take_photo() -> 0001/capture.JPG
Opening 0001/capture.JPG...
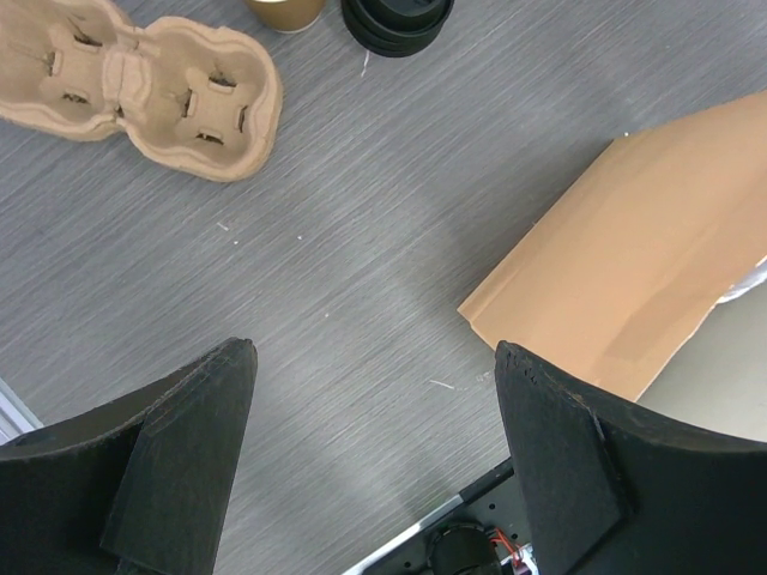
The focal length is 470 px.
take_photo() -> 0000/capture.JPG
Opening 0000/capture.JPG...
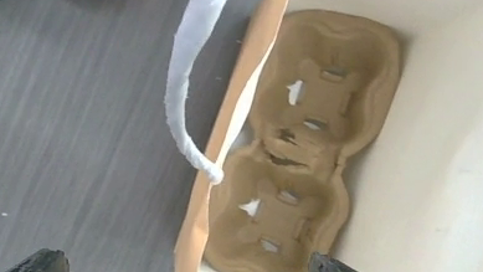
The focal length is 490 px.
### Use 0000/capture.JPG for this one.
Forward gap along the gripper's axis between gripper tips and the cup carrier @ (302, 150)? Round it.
~18 cm

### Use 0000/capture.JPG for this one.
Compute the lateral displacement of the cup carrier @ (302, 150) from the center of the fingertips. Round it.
8 cm right

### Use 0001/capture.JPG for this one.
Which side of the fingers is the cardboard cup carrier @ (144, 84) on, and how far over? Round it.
17 cm left

